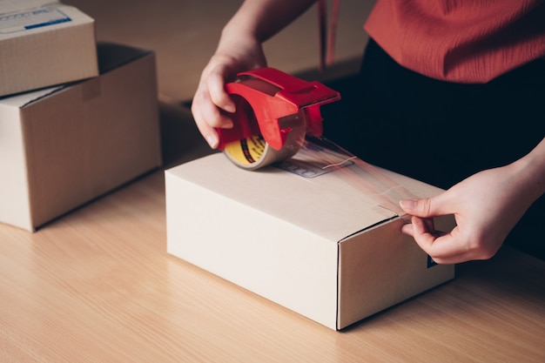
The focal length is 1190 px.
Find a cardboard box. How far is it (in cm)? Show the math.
Pixel: (301, 233)
Edges: (168, 202), (453, 267)
Span in the image = sqrt((453 - 168)**2 + (267 - 202)**2) = 292 px
True span ~ 30.6 cm
Depth = focal length * true span / span in the image = 1190 * 30.6 / 292 = 124.7 cm
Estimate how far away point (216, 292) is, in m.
1.29
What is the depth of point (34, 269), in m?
1.33
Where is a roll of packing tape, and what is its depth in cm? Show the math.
Pixel: (263, 151)
Edges: (231, 161), (306, 129)
Span in the image = sqrt((306 - 231)**2 + (161 - 129)**2) = 82 px
True span ~ 9.1 cm
Depth = focal length * true span / span in the image = 1190 * 9.1 / 82 = 132.1 cm
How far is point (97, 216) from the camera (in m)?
1.46
